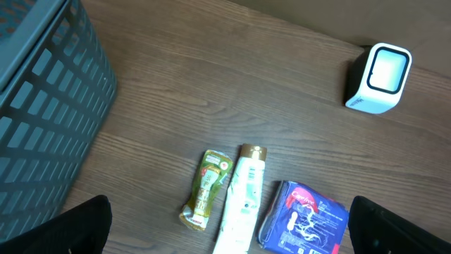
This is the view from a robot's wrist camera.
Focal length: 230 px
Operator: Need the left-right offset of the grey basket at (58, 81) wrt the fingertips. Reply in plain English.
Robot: 18.8 cm to the left.
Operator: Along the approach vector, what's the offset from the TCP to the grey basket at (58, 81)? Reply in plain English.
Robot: Something like 18.0 cm.
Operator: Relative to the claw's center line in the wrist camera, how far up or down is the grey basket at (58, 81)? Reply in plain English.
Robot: The grey basket at (58, 81) is 0.7 cm up.
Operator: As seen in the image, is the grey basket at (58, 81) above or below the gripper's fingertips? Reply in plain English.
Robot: The grey basket at (58, 81) appears above the gripper's fingertips in the image.
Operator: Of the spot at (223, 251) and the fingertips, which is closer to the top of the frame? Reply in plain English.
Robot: The fingertips are nearer the top of the frame than the spot at (223, 251).
